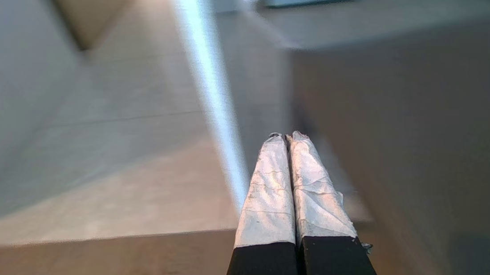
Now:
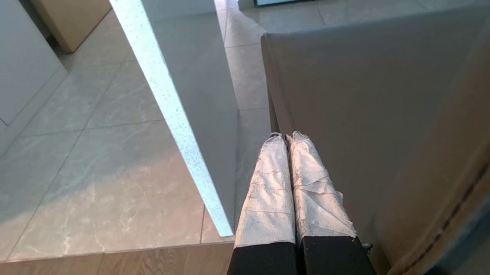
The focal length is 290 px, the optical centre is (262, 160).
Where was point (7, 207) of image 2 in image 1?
[31, 193]
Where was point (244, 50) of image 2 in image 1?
[259, 49]
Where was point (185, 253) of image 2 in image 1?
[208, 238]
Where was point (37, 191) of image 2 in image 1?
[60, 178]
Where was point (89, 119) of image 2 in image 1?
[108, 111]
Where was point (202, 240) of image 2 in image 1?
[225, 226]
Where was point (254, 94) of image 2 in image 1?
[271, 91]
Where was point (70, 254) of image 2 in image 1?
[95, 238]
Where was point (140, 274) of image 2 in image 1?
[165, 257]
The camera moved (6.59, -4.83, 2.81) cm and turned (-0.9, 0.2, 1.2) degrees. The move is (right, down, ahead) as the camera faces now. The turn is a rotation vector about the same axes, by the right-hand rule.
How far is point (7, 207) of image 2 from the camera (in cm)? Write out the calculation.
Same point in image 1: (31, 193)
Lens distortion: too large to triangulate
Estimated depth ≈ 102.5 cm
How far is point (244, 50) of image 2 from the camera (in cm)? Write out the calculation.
Same point in image 1: (259, 49)
Lens distortion: small
Without the rotation = (259, 49) rotated by (0.9, -0.2, -1.2) degrees = (256, 44)
Shift in x = 256 − 244 = 12 px
Pixels from centre = 256 − 262 = -6 px
Depth = (focal length × move right − pixels from centre × move ahead) / shift = (290 × 6.59 − (-6) × 2.81) / 12 = (1911.1 − (-16.86)) / 12 = 1927.96 / 12 = 160.7 cm
